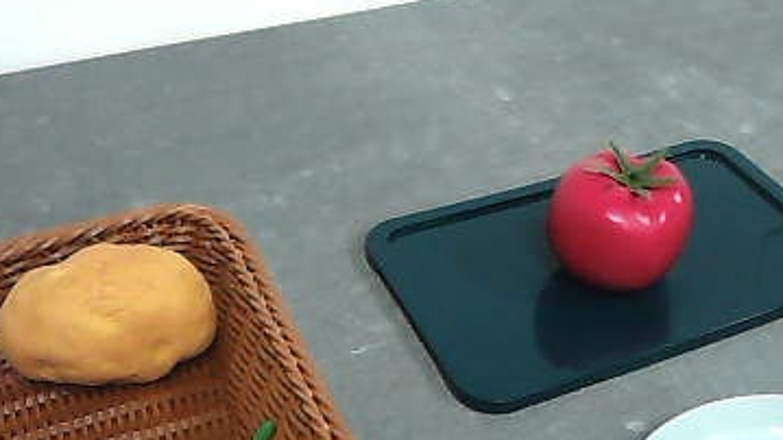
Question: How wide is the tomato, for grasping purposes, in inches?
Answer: 3.0 in

